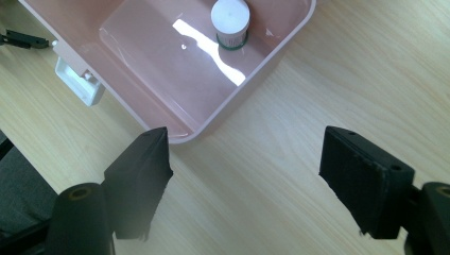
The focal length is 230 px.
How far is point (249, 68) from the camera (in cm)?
28.9
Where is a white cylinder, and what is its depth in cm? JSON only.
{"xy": [230, 13], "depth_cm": 23.6}
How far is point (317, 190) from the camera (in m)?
0.280
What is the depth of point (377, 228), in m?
0.070
